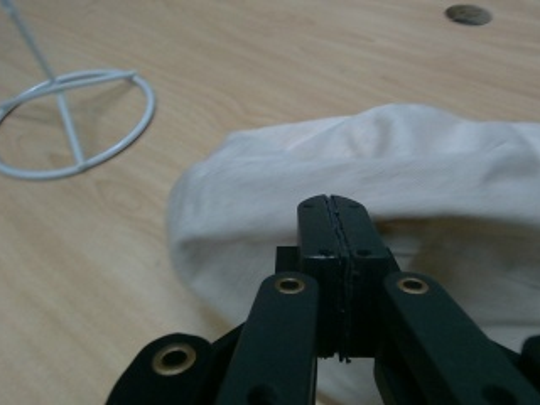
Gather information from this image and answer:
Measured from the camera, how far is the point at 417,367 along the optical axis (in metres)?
0.055

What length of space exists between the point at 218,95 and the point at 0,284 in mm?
208

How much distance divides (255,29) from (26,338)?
1.111ft

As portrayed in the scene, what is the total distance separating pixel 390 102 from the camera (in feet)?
0.983

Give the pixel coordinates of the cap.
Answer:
[448,169]

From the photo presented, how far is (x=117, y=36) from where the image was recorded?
405 millimetres

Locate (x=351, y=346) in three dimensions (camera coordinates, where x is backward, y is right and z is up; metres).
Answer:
(-0.080, 0.018, -0.032)

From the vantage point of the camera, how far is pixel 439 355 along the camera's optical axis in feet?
0.169

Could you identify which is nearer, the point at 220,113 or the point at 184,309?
the point at 184,309

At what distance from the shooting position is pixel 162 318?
0.206m

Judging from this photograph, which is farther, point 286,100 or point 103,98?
point 103,98

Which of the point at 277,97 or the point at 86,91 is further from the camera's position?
the point at 86,91

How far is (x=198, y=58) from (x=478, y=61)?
26.7cm

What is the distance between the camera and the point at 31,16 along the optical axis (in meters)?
0.452

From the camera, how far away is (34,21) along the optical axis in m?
0.443

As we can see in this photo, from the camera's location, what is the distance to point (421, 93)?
304 millimetres

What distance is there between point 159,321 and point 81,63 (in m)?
0.296

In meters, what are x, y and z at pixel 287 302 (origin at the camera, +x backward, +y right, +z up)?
(-0.067, 0.003, -0.018)
